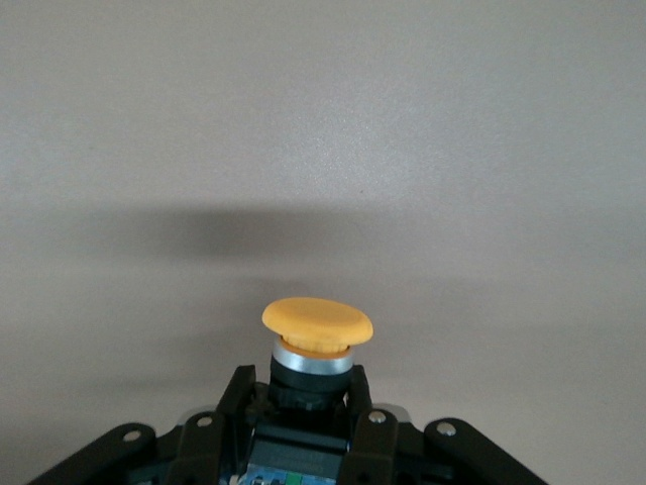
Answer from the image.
viewer distance to the orange-yellow cap located at (316, 321) ... 14 centimeters
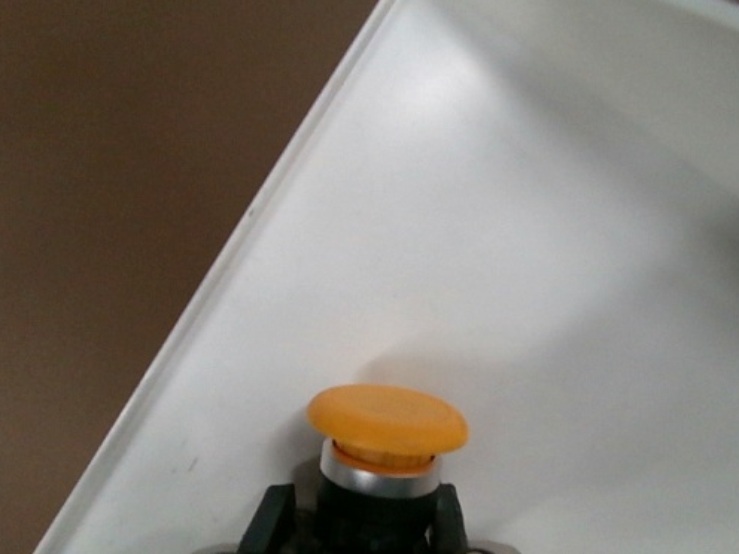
viewer distance to the drawer floor located at (589, 319) ... 16 centimeters
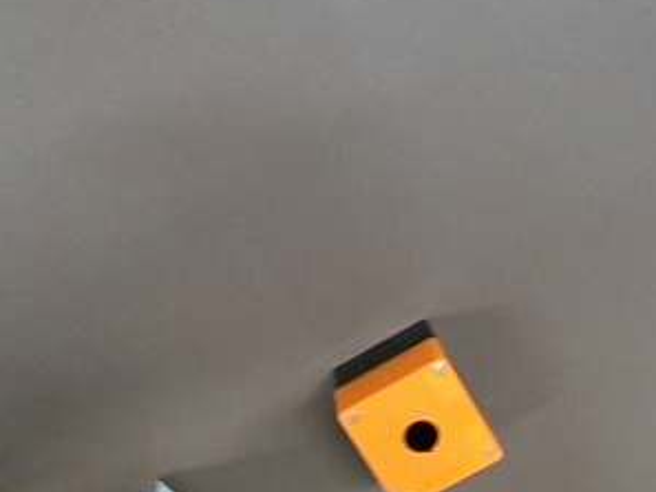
viewer distance to point (352, 91) ... 51 centimeters
